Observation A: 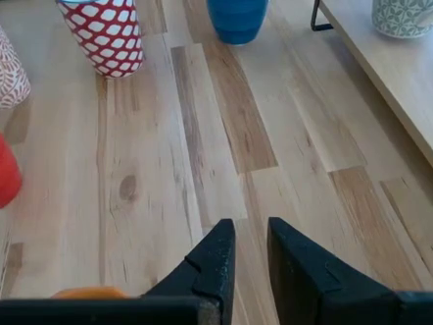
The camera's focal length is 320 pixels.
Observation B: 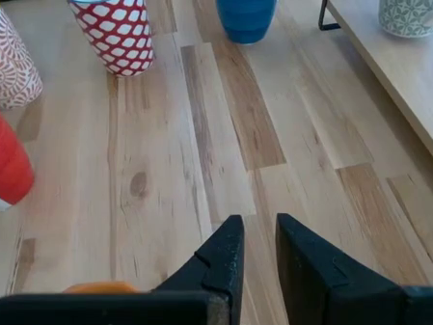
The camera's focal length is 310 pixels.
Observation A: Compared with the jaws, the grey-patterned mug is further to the right in the image.
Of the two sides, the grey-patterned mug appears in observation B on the right.
